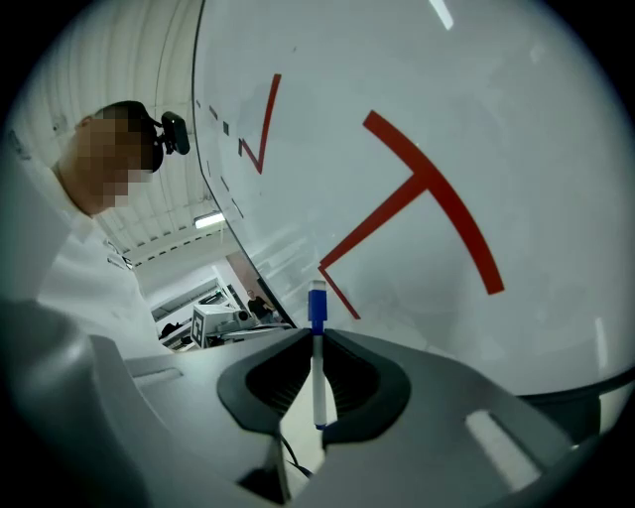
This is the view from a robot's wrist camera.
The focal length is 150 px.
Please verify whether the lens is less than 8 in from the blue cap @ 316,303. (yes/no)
yes
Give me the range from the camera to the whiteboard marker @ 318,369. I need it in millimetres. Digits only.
100
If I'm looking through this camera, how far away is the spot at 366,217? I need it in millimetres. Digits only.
100
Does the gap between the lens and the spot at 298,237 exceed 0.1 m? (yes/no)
yes
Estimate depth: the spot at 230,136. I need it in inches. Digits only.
7.4
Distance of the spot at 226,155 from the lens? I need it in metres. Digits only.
0.232
